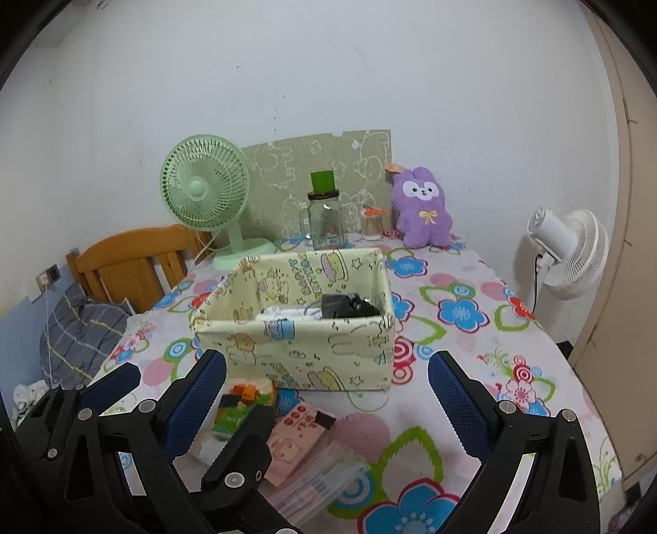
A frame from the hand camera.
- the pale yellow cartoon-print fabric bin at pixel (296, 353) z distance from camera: 225 mm
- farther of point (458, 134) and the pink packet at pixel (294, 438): point (458, 134)
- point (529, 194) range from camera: 587 mm
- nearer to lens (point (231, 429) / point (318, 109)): point (231, 429)
